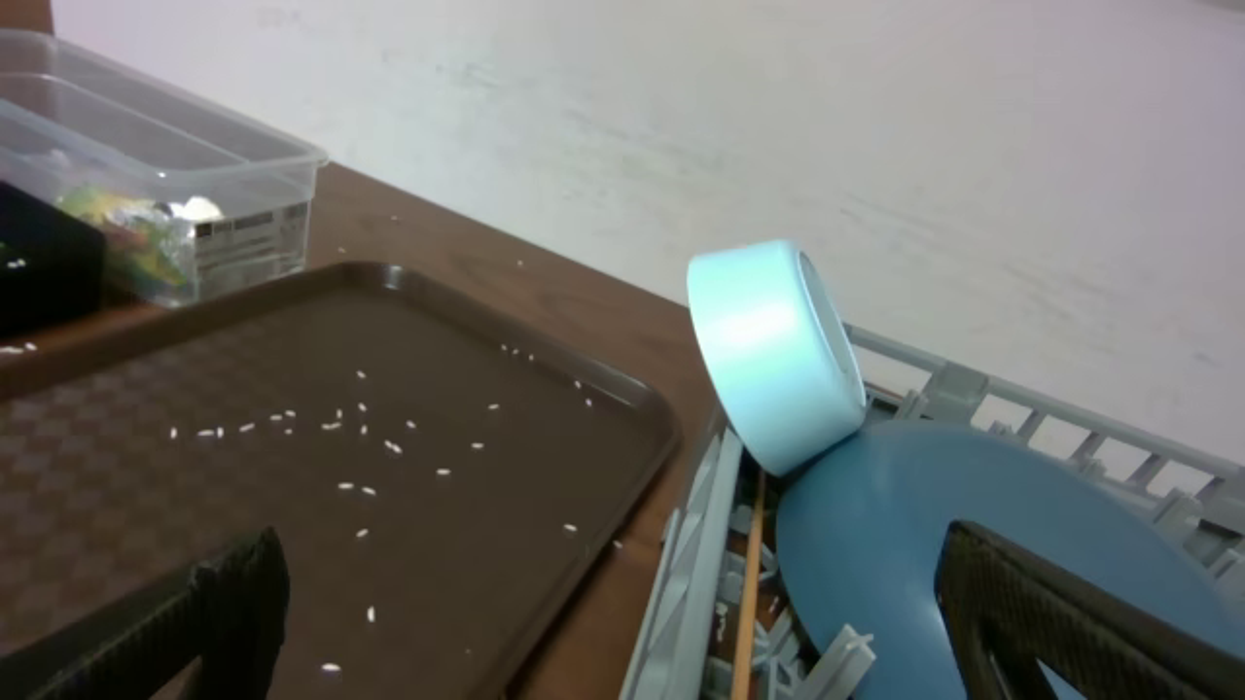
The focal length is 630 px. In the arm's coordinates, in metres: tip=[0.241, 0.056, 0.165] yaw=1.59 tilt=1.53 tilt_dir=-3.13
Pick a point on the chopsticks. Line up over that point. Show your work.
Chopsticks: pixel (746, 603)
Going straight down, the gripper lands: below the image
Offset right in the image ~ 0.098 m
Offset up in the image ~ 0.140 m
Image right, in the arm's axes = (cos(yaw), sin(yaw)) = (cos(1.59), sin(1.59)) = (-0.019, 1.000)
Image up, in the arm's axes = (-sin(yaw), cos(yaw)) = (-1.000, -0.019)
Move = offset right * image right + offset up * image up = 0.098 * (-0.019, 1.000) + 0.140 * (-1.000, -0.019) = (-0.142, 0.095) m
New position = tip + move = (0.241, 0.056) + (-0.142, 0.095) = (0.099, 0.151) m
Length of the move = sqrt((-0.142)**2 + 0.095**2) = 0.171 m
Lined up to begin with (within 0.02 m)? 0.171 >= 0.02, so no
